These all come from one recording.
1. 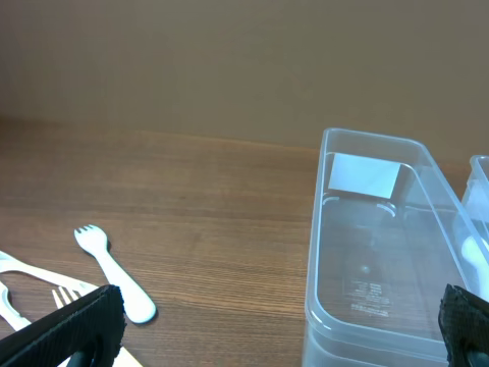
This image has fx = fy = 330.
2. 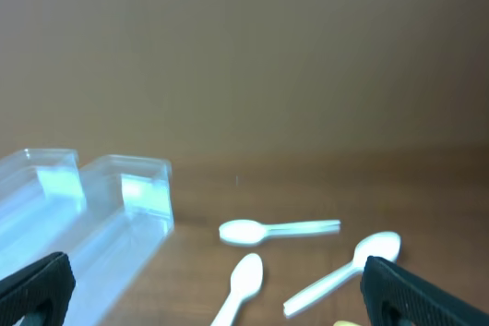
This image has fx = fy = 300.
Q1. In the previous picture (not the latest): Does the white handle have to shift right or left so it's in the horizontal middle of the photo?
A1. right

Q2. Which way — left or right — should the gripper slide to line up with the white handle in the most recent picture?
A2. right

